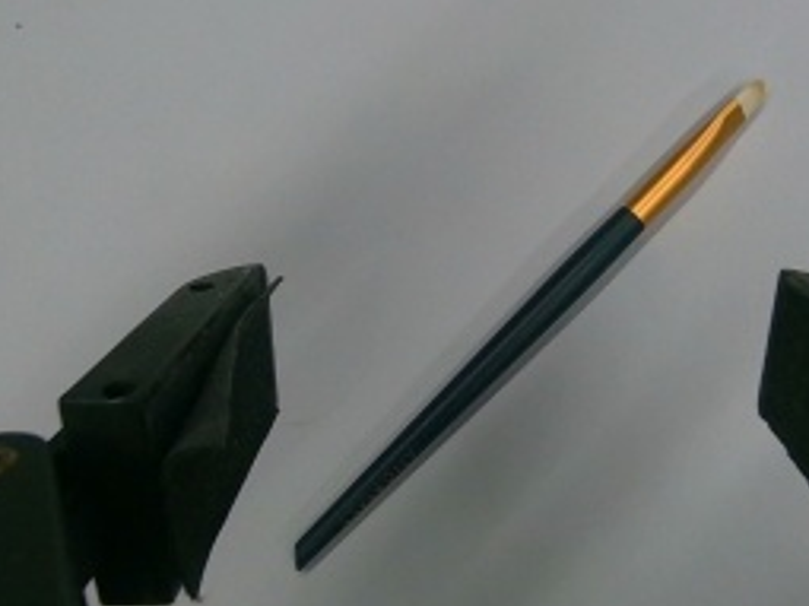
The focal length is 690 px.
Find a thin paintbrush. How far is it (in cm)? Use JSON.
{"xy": [521, 331], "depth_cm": 15.5}
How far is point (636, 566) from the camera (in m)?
0.148
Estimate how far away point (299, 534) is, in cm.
15.7
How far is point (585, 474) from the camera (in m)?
0.152
